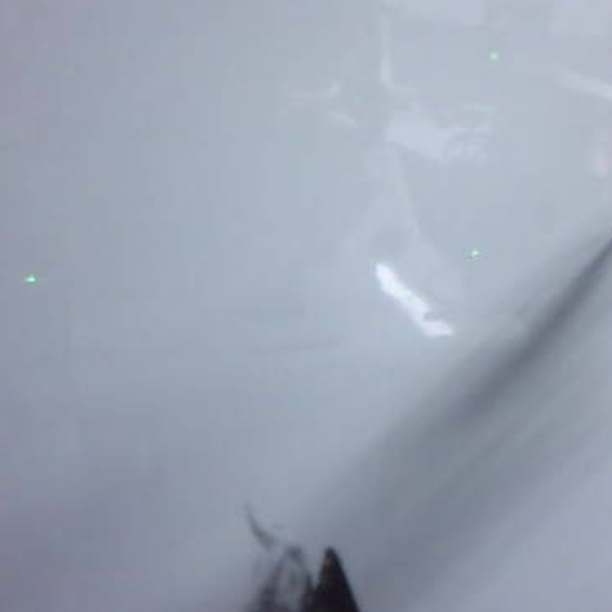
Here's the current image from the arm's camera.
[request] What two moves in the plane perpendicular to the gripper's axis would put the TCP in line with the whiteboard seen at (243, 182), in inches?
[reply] Left: 2.3 in, down: 2.1 in.
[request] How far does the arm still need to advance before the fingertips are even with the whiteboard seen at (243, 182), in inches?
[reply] 10.4 in.
